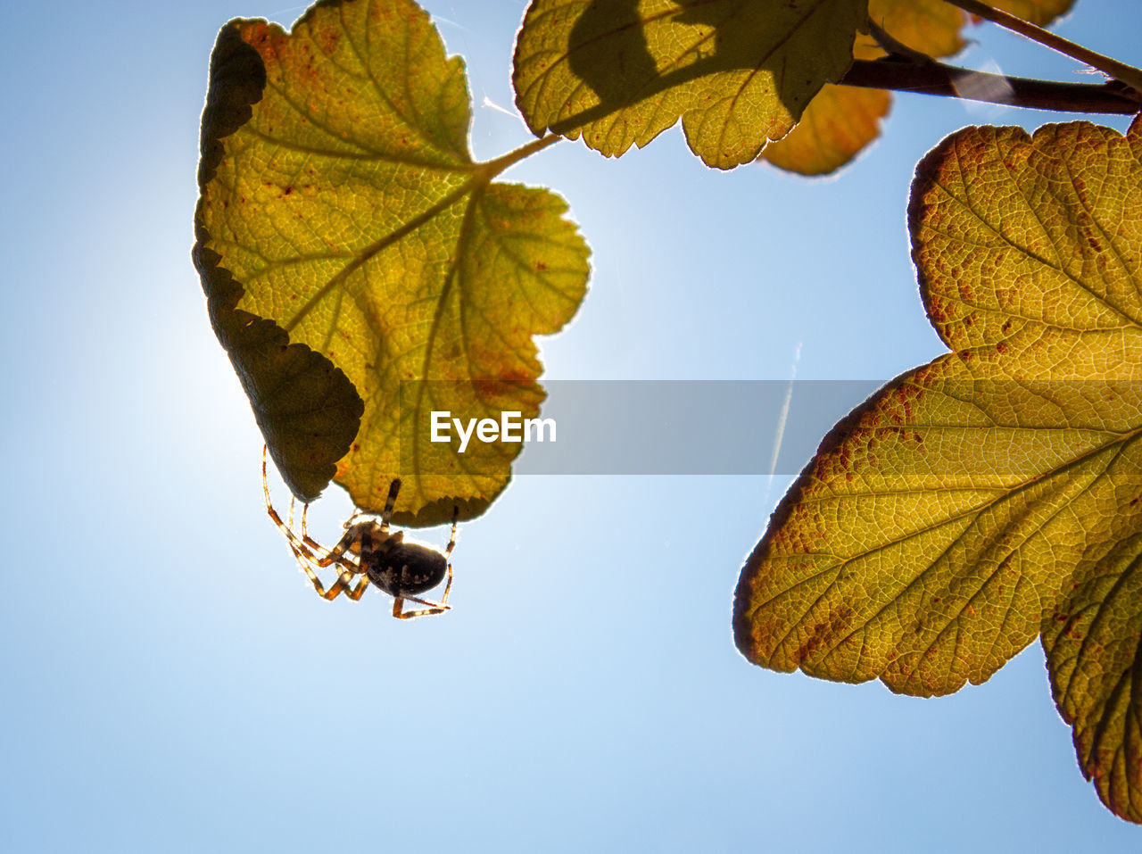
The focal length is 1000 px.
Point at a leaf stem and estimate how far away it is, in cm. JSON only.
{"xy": [515, 156], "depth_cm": 13.7}
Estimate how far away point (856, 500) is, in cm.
12.2
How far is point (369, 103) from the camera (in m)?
0.134
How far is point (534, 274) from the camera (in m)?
0.143
